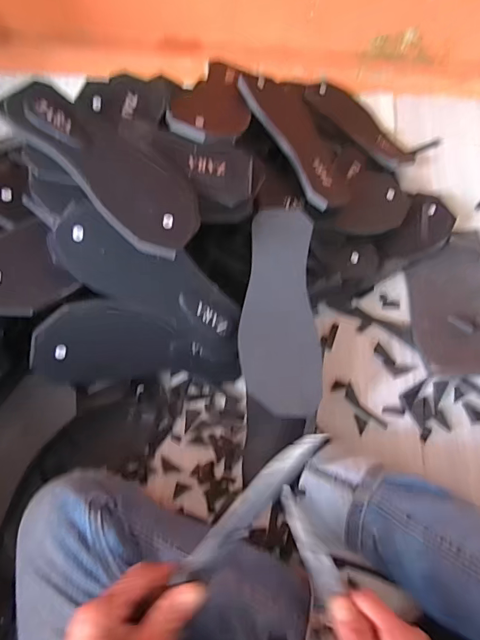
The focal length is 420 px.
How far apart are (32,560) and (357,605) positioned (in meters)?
0.285

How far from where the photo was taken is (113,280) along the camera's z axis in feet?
1.581

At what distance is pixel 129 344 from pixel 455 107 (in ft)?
2.500

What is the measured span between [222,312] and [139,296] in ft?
0.338

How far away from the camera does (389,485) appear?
0.453 meters

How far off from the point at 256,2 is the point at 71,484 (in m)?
0.879

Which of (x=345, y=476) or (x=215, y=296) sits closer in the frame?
(x=345, y=476)

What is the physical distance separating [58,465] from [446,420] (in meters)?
0.503

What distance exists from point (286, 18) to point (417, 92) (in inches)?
11.47

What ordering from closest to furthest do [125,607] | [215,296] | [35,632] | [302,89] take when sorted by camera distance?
[125,607] < [35,632] < [215,296] < [302,89]

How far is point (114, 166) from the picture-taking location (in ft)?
1.562

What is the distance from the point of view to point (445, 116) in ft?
2.623

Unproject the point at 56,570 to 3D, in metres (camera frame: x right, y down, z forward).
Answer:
(-0.163, 0.222, 0.372)

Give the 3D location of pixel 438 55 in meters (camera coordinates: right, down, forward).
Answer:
(0.373, -0.496, 0.787)

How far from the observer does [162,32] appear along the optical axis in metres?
0.833

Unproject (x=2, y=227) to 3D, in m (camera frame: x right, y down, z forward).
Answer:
(-0.276, -0.108, 0.488)

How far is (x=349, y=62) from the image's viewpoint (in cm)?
81.4

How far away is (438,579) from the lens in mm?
401

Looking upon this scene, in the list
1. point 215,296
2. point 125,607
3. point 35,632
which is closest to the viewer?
point 125,607

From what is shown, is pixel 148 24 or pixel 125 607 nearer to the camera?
pixel 125 607

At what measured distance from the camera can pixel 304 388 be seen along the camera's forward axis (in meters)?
0.513

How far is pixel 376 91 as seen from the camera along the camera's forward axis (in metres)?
0.822

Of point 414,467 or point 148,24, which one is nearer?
point 414,467
